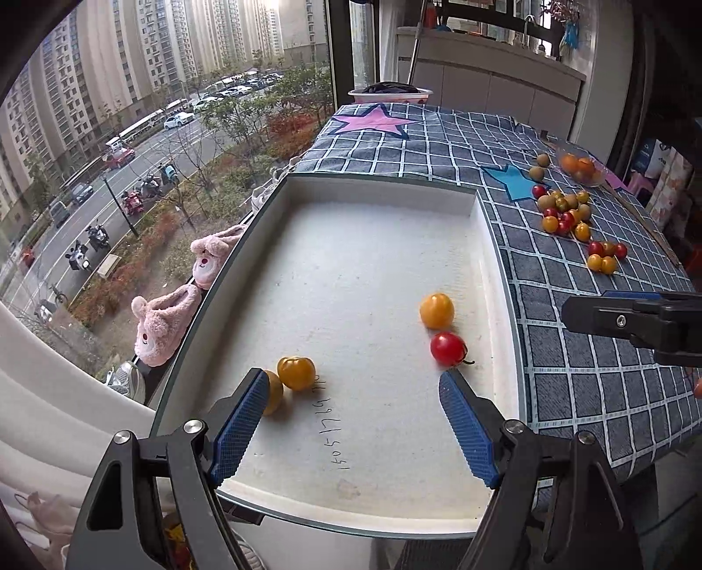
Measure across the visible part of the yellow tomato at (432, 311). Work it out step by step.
Real size ≈ 2.4 cm
Endpoints: (419, 311), (454, 311)
Apparent size = 454 − 419 = 35 px
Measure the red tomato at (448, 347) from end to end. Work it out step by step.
Real size ≈ 2.1 cm
Endpoints: (434, 358), (461, 338)
Apparent size = √((461 − 434)² + (358 − 338)²) = 34 px
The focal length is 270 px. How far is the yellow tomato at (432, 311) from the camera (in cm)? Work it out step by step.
Depth = focal length × real size ÷ apparent size = 270 × 2.4 ÷ 35 = 18.5 cm
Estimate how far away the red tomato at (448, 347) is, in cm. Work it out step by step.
Depth = focal length × real size ÷ apparent size = 270 × 2.1 ÷ 34 = 16.7 cm
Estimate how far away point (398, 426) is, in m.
0.147
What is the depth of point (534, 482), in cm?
4.7
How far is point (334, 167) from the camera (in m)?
0.341
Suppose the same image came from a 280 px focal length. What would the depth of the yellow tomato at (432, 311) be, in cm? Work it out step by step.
Depth = focal length × real size ÷ apparent size = 280 × 2.4 ÷ 35 = 19.2 cm
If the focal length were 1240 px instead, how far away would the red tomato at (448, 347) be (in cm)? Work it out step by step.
Depth = focal length × real size ÷ apparent size = 1240 × 2.1 ÷ 34 = 76.6 cm
